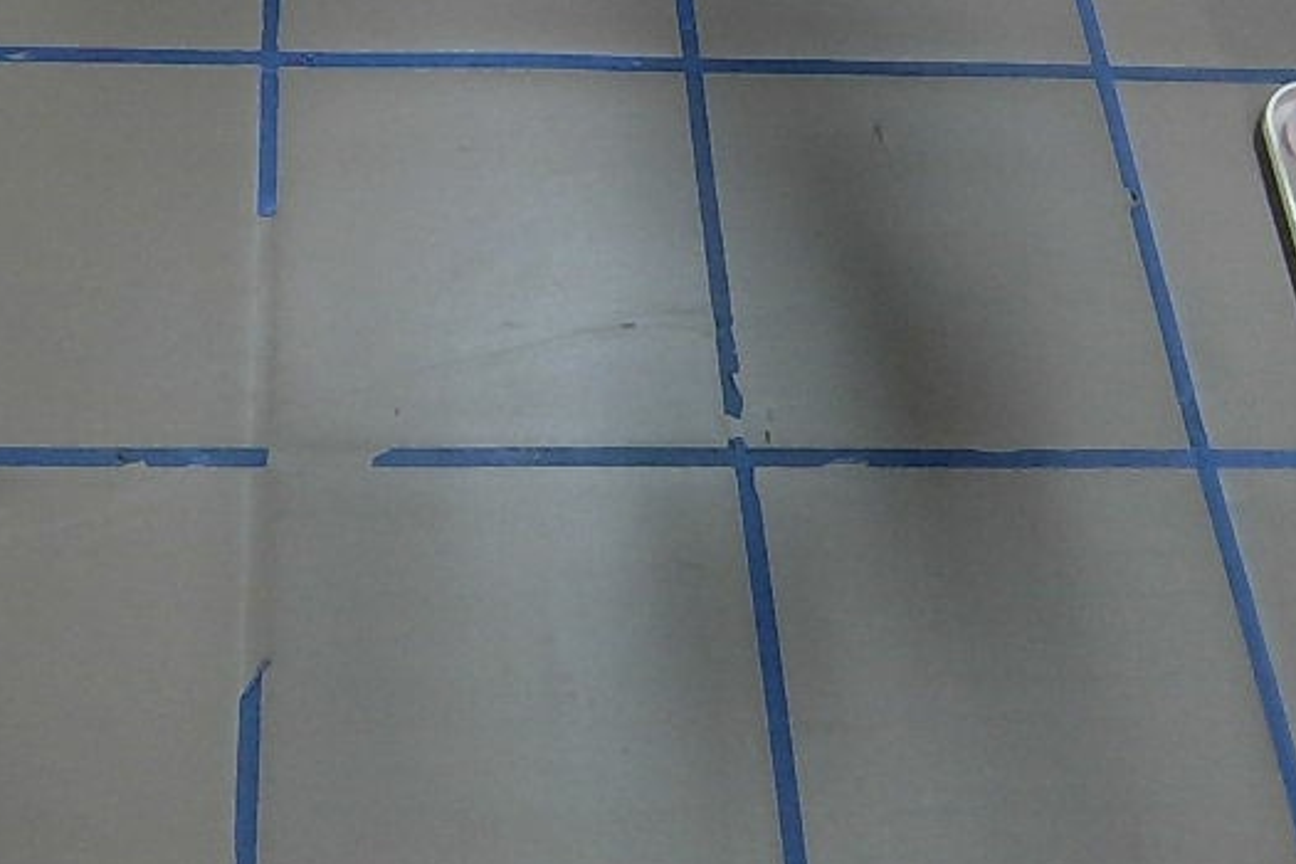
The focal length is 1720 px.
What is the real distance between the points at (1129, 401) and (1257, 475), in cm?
6.9
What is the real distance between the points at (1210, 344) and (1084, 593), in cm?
16.5
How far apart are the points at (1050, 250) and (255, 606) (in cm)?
46.9
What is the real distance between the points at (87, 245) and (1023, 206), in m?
0.509
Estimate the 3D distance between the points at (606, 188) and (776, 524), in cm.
20.4
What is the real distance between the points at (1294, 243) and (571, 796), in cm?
50.3
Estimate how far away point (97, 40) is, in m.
0.968
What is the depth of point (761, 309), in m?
0.906
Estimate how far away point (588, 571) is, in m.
0.832
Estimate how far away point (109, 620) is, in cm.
80.6
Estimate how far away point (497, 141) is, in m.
0.950
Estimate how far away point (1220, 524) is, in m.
0.862
